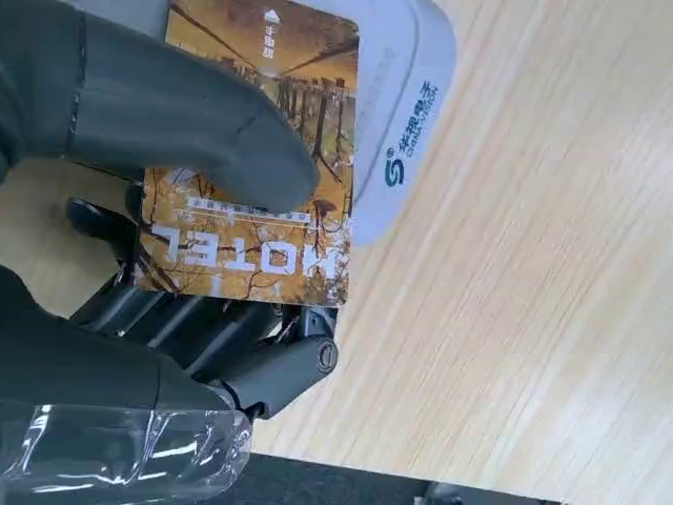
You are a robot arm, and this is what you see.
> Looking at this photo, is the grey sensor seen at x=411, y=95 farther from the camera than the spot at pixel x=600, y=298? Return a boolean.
false
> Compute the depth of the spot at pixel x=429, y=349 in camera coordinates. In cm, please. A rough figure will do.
roughly 23 centimetres
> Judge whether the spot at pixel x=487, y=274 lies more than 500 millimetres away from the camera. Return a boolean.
false
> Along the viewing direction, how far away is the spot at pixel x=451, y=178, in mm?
roughly 202 millimetres
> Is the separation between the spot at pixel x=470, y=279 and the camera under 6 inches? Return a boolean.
false
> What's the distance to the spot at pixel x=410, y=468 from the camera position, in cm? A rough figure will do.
roughly 25 centimetres
